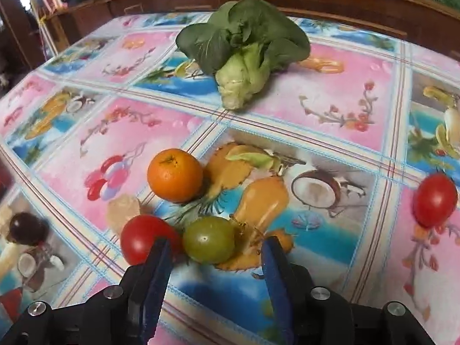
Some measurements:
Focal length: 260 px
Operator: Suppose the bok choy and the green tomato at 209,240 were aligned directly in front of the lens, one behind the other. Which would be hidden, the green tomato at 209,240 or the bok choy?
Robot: the bok choy
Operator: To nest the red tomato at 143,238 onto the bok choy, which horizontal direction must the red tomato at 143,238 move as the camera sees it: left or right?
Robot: right
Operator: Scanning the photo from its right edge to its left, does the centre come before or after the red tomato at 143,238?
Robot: before
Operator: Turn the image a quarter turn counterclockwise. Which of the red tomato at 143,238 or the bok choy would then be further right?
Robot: the red tomato
